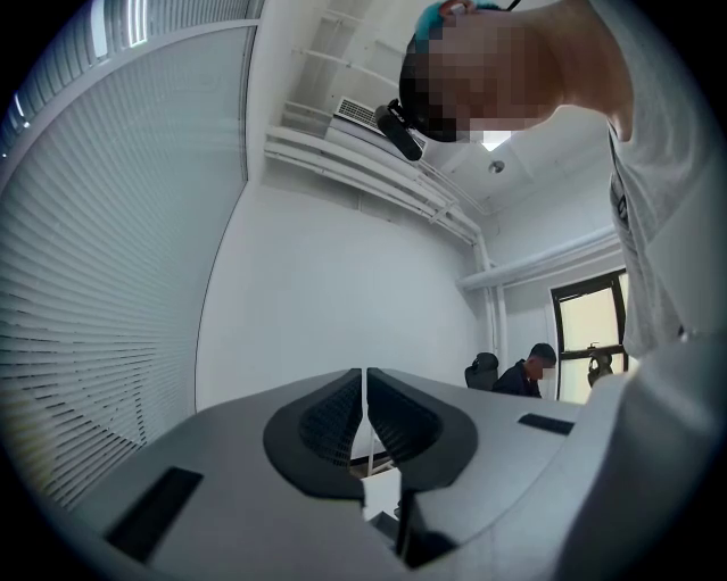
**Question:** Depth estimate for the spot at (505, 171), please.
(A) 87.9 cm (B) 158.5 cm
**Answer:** B

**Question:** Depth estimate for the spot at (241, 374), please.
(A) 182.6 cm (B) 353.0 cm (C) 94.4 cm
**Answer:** C

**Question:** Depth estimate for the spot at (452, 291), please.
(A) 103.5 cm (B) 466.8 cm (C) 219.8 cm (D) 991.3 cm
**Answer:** C

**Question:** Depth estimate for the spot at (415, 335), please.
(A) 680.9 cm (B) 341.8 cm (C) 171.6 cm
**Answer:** C

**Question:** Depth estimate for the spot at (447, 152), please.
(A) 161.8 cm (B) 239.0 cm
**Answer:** A

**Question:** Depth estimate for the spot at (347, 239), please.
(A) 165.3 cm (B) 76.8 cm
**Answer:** A

